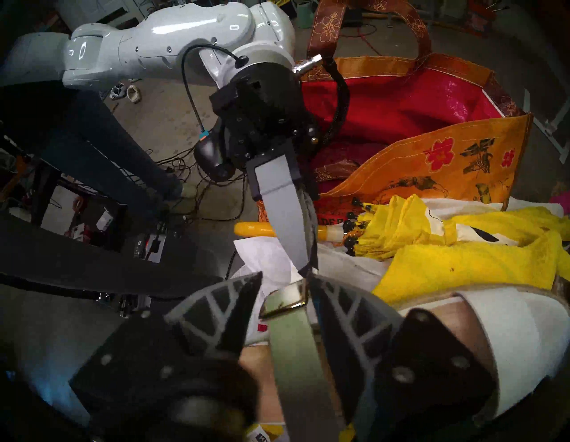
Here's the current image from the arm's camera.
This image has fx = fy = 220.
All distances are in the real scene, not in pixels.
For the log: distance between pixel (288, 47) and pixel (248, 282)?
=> Close to 8.8 inches.
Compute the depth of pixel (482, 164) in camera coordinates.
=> It's about 8.5 inches away.
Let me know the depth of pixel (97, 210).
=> The camera is 47.4 inches from pixel (97, 210).
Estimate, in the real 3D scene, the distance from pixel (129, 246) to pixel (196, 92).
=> Somewhere around 52.5 inches.
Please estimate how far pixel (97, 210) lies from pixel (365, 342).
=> About 64.8 inches apart.
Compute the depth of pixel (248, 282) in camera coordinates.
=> About 4.3 inches.
